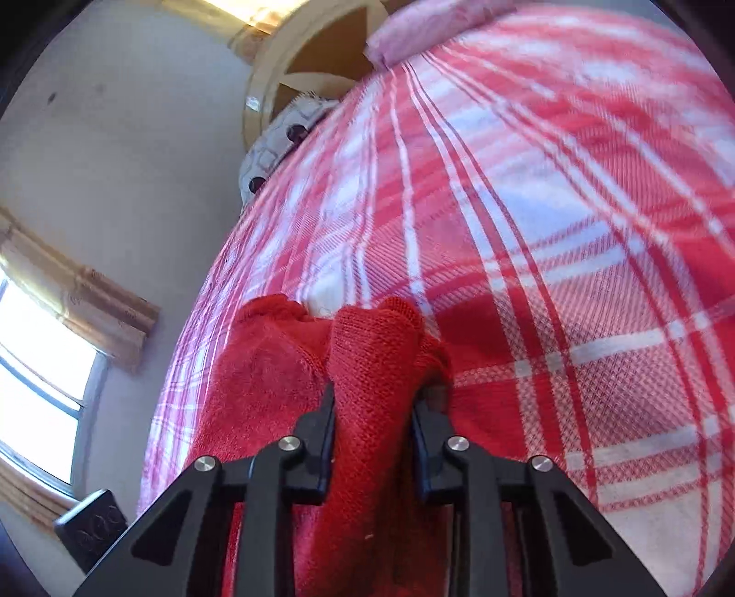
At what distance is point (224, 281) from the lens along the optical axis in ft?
1.931

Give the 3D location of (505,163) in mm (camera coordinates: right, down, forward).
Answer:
(87, -99, 147)

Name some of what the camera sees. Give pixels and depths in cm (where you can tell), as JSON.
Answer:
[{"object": "red knit", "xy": [372, 367], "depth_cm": 10.0}, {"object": "checked cover", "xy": [551, 229], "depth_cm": 10.8}, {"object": "window", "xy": [36, 367]}]

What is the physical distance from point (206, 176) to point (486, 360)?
2172 mm

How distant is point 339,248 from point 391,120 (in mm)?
263

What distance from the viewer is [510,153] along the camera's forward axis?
14.9 centimetres

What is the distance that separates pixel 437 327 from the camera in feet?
0.429

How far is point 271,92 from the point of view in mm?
1081

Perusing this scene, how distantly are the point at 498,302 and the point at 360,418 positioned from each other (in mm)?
74

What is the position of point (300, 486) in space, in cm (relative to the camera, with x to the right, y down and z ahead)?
(-1.9, 4.6, 6.5)

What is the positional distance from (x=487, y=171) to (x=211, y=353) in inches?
16.05

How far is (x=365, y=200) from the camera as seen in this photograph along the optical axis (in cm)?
25.6

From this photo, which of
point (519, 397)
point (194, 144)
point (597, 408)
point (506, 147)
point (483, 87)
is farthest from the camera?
point (194, 144)

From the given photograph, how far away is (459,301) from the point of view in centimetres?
12.7

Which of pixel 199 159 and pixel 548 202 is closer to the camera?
pixel 548 202

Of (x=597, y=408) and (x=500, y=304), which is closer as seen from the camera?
(x=597, y=408)

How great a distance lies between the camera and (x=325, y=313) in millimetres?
201

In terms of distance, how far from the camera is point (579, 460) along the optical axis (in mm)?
65
